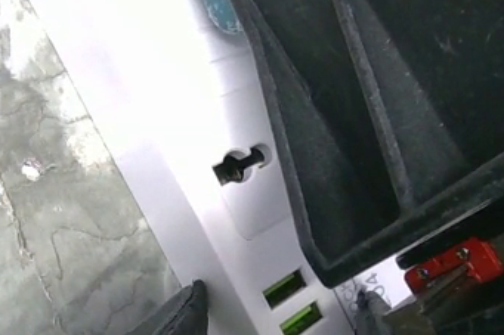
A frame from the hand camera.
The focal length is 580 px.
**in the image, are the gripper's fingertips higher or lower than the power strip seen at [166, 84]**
In the image, the gripper's fingertips appear lower than the power strip seen at [166, 84].

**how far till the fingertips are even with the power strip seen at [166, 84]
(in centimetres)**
It's 2.9 cm.

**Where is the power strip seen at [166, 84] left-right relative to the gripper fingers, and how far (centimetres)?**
Around 2.6 cm to the left.

